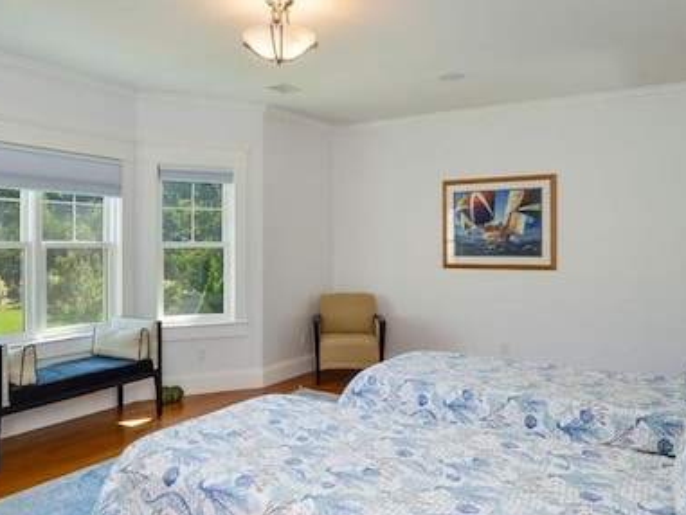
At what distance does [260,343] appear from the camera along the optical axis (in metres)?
5.74

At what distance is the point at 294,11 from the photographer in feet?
11.2

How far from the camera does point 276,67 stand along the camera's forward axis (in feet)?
14.8

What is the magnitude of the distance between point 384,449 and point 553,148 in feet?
13.7

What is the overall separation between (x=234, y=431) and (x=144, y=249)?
10.4 feet

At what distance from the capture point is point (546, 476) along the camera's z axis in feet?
6.70

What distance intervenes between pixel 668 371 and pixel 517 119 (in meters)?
2.47

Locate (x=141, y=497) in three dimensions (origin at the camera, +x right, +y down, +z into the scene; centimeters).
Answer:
(-67, 80, 204)

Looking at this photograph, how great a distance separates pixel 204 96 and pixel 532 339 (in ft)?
12.0

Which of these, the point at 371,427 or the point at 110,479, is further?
the point at 371,427

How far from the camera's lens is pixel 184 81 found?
15.8 ft

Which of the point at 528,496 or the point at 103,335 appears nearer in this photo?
the point at 528,496

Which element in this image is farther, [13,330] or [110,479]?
[13,330]

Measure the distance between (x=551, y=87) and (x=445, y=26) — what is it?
6.14 feet

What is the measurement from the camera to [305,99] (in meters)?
5.49

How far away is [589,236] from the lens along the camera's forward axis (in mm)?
5566

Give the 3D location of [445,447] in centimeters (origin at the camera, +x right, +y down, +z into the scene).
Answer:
(37, 68, 231)

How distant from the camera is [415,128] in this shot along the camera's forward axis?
631 centimetres

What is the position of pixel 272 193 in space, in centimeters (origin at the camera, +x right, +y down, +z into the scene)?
(-68, -61, 585)

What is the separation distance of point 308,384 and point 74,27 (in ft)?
12.1

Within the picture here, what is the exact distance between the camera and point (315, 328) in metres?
6.00

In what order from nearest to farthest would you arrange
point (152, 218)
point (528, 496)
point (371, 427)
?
1. point (528, 496)
2. point (371, 427)
3. point (152, 218)

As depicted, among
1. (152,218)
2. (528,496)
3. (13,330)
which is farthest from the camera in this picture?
(152,218)
